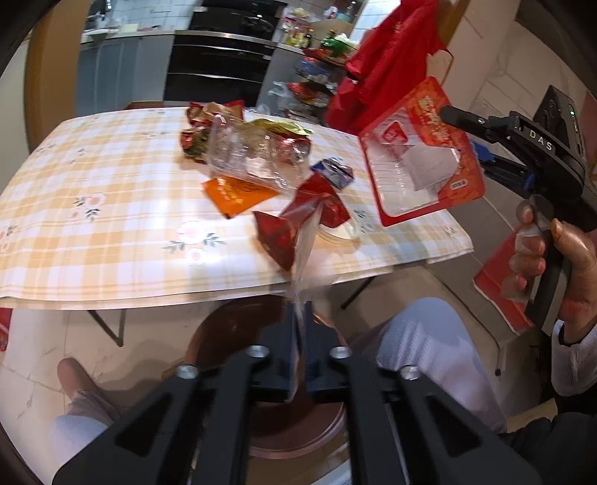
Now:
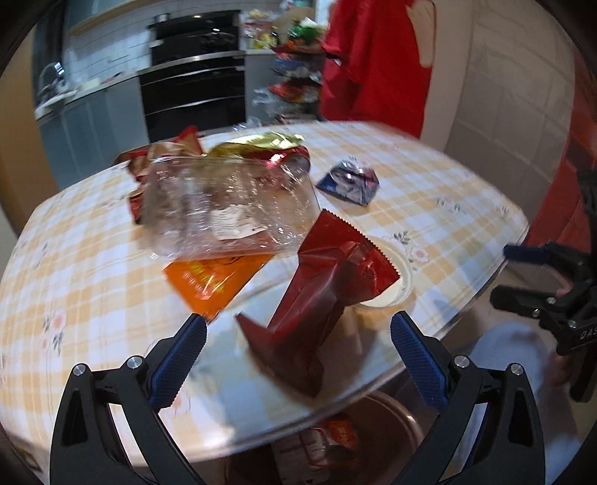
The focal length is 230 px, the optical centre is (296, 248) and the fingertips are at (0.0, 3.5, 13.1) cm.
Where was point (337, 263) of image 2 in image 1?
[318, 198]
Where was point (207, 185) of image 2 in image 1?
[245, 141]
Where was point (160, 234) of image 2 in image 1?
[203, 162]
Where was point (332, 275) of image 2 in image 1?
[314, 200]
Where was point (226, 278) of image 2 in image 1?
[244, 198]
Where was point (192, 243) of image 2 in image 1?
[231, 170]
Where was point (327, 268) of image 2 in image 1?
[312, 198]
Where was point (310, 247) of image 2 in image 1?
[303, 189]
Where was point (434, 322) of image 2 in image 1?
[369, 262]
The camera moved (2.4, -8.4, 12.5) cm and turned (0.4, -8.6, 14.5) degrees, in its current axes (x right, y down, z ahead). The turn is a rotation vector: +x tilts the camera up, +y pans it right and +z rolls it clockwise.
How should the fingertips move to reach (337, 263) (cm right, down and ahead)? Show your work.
Same point in image 1: (318, 198)
Lens distortion: small
With the camera's turn undone = (318, 198) rotated by (-0.4, 8.6, -14.5) degrees = (340, 190)
Parallax in y = 190 - 263 = -73 px
Pixels from centre = 190 - 248 = -58 px
Depth = (focal length * move down - pixels from centre * move ahead) / parallax = (230 * (-8.4) - (-58) * 12.5) / (-73) = (-1932 - (-725)) / (-73) = -1207 / (-73) = 16.5 cm
Right of the camera = (x - centre x) * depth / focal length = (337 - 296) * 16.5 / 230 = 2.9 cm
Down from the camera = (y - centre y) * depth / focal length = (263 - 248) * 16.5 / 230 = 1.1 cm
From the fingertips = (right, down, depth) - fingertips = (2.9, 1.1, 16.5) - (0.0, 3.5, 13.1) = (2.9, -2.4, 3.4) cm
Would closing now pinch that exact spot? no
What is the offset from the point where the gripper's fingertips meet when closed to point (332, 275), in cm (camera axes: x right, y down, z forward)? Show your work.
Same point in image 1: (314, 200)
Lens distortion: small
With the camera's turn undone = (314, 200) rotated by (-0.4, 8.6, -14.5) degrees = (336, 193)
Parallax in y = 193 - 275 = -82 px
Pixels from centre = 193 - 248 = -55 px
Depth = (focal length * move down - pixels from centre * move ahead) / parallax = (230 * (-8.4) - (-55) * 12.5) / (-82) = (-1932 - (-687.5)) / (-82) = -1244.5 / (-82) = 15.2 cm
Right of the camera = (x - centre x) * depth / focal length = (332 - 296) * 15.2 / 230 = 2.4 cm
Down from the camera = (y - centre y) * depth / focal length = (275 - 248) * 15.2 / 230 = 1.8 cm
From the fingertips = (right, down, depth) - fingertips = (2.4, 1.8, 15.2) - (0.0, 3.5, 13.1) = (2.4, -1.7, 2.1) cm
Would closing now pinch that exact spot? no
